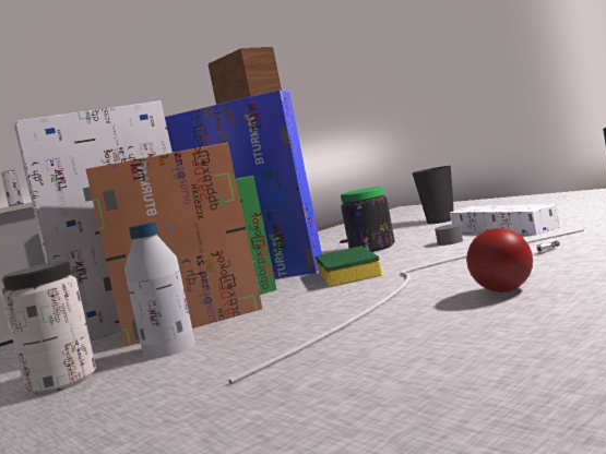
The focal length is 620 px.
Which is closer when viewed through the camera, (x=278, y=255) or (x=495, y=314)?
(x=495, y=314)

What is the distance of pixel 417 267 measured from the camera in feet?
2.728

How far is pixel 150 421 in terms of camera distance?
491 mm

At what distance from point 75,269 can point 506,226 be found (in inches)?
24.70

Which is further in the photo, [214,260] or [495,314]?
[214,260]

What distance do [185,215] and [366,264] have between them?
0.253m

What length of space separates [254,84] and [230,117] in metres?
1.264

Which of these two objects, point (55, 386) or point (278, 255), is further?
point (278, 255)

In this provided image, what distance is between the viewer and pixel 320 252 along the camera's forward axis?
39.30 inches

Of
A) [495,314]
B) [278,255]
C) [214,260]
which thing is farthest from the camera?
[278,255]

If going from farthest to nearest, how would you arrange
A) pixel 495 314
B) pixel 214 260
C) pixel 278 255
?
pixel 278 255, pixel 214 260, pixel 495 314

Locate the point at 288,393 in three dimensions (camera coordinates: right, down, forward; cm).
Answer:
(-1.1, 13.0, 49.0)

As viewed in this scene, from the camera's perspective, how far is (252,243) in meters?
0.872

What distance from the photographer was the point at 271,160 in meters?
0.944

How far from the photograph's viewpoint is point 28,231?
2.523 meters

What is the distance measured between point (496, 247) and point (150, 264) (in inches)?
14.05

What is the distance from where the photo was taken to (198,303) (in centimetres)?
76.3

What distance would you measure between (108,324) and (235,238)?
20.8 cm

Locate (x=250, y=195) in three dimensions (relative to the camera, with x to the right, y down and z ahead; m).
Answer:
(-0.074, -0.044, 0.868)

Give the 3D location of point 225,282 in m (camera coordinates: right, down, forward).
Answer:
(-0.096, 0.068, 0.772)

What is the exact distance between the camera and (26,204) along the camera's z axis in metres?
2.341

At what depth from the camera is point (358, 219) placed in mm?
1028

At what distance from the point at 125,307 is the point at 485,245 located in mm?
417
